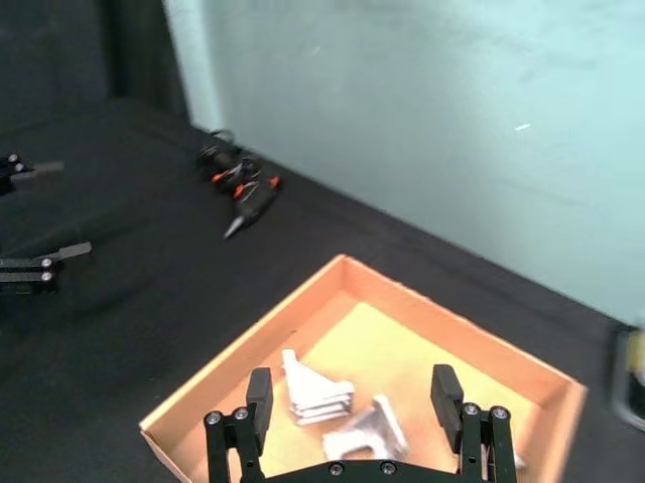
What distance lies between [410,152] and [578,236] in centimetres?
30.7

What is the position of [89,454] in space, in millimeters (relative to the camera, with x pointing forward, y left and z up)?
(253, 150, -137)

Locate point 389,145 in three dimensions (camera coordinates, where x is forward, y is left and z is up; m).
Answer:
(0.752, -0.128, 0.184)

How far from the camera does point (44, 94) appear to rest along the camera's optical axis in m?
0.67

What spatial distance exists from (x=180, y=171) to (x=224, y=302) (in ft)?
0.79

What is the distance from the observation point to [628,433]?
28.1 centimetres

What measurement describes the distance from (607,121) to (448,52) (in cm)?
23.8

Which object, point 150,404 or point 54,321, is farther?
point 54,321

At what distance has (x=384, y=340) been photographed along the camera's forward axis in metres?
0.33

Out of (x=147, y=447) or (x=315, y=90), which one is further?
(x=315, y=90)

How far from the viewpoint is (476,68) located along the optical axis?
23.04 inches

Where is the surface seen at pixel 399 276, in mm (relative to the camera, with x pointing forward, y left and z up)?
(391, -77, -33)

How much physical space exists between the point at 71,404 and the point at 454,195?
636 millimetres

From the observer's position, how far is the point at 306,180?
517 mm

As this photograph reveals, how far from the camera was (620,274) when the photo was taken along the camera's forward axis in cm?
59.8

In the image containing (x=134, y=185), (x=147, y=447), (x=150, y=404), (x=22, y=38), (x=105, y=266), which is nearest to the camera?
(x=147, y=447)

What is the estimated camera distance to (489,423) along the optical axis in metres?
0.13

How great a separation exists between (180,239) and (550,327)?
36.7cm

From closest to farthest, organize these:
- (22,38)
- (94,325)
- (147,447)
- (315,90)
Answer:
(147,447)
(94,325)
(22,38)
(315,90)

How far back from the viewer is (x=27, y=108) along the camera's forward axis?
66.4 centimetres

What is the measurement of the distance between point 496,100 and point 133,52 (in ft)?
2.21

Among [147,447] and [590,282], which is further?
[590,282]

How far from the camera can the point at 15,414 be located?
0.27m
